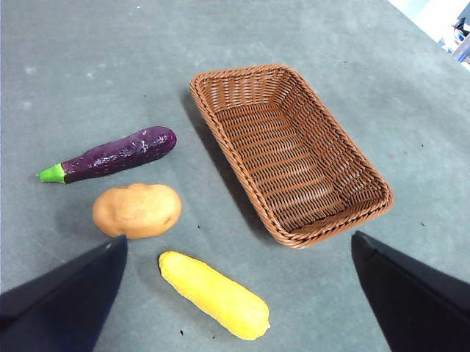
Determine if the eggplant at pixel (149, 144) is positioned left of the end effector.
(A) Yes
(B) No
A
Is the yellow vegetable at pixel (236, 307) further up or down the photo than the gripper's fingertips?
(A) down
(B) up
A
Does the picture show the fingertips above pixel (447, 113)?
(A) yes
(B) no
B
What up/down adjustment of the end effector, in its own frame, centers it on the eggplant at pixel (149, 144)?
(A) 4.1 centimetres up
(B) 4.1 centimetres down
B
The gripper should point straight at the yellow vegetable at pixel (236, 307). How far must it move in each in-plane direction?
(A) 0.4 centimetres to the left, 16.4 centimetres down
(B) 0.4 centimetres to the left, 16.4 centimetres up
A
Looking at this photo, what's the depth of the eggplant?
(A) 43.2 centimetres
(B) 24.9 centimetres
A
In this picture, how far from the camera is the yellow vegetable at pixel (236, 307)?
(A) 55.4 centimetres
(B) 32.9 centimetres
B
